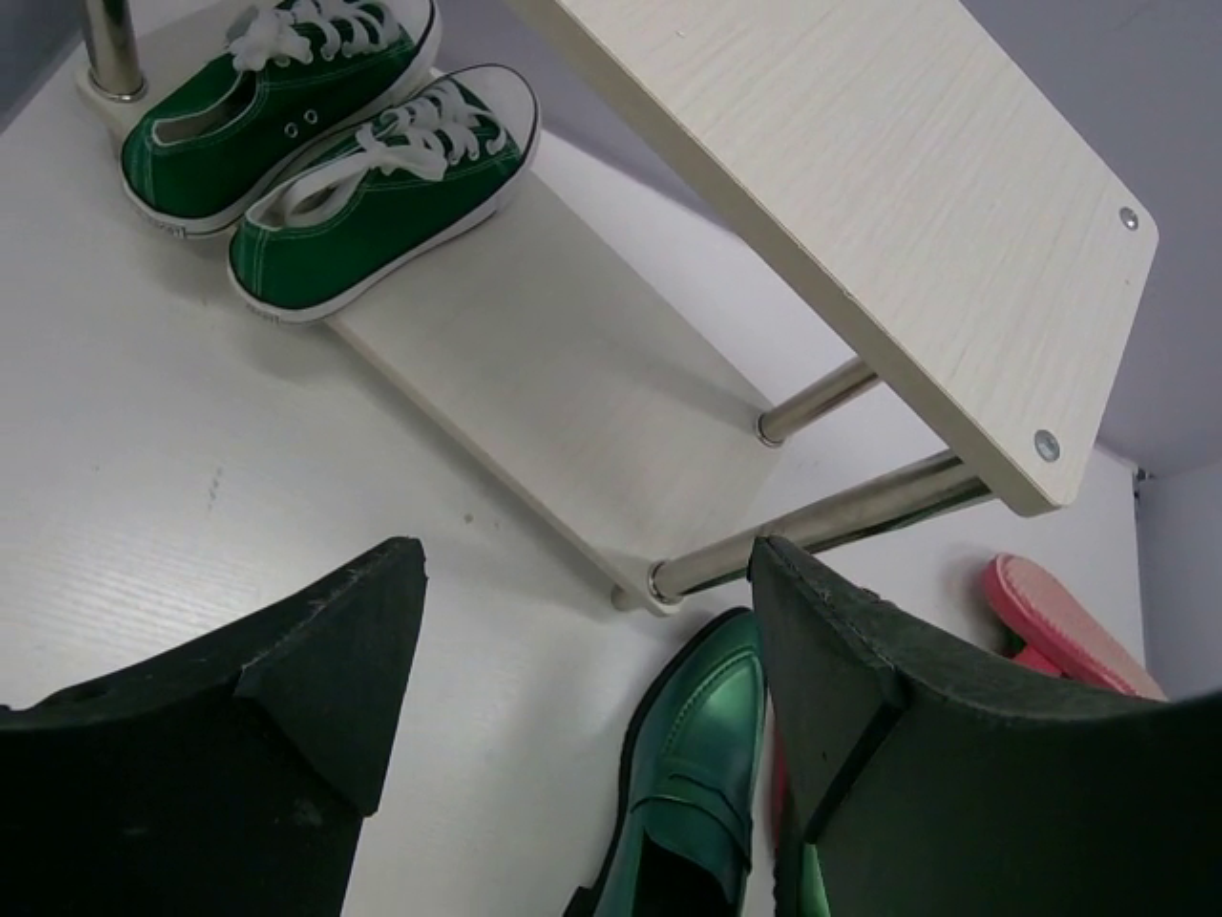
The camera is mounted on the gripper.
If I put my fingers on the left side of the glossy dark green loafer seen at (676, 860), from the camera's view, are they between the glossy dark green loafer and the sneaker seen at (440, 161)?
yes
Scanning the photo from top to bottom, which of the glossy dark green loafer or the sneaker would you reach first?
the sneaker
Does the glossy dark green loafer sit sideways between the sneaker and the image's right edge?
yes
